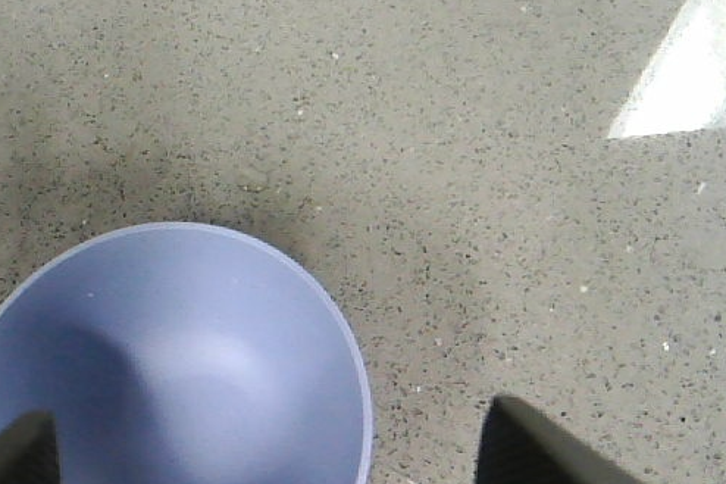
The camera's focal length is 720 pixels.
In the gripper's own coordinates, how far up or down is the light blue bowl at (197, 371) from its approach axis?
0.086 m down
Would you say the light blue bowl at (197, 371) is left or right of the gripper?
left
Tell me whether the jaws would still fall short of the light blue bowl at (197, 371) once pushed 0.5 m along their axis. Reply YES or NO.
NO
